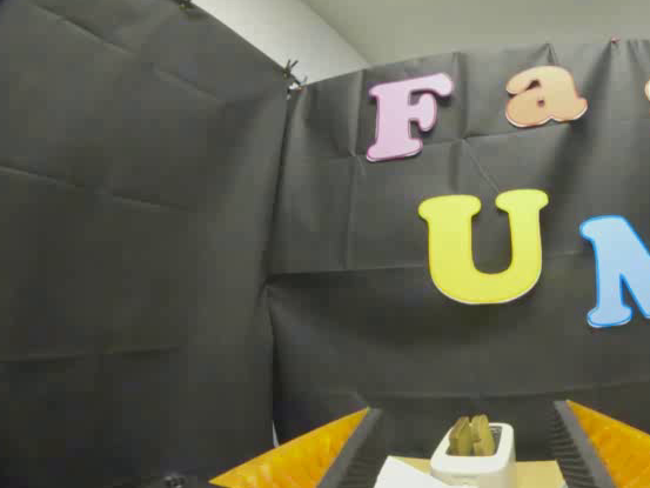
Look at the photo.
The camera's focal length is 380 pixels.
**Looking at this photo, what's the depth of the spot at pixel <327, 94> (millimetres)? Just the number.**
1420

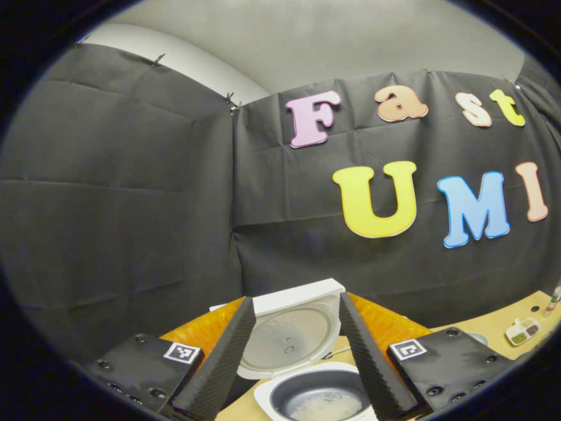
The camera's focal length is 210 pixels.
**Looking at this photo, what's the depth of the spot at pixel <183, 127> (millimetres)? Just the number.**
889

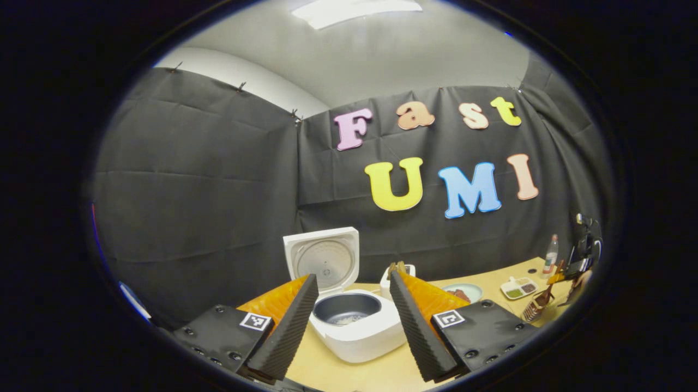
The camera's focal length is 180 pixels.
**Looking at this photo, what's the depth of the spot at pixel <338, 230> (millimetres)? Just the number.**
585

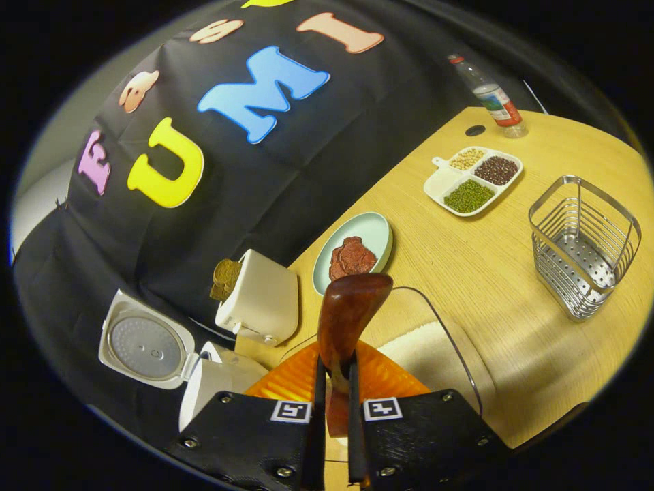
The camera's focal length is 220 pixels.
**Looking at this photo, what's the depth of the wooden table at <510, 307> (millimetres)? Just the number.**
163

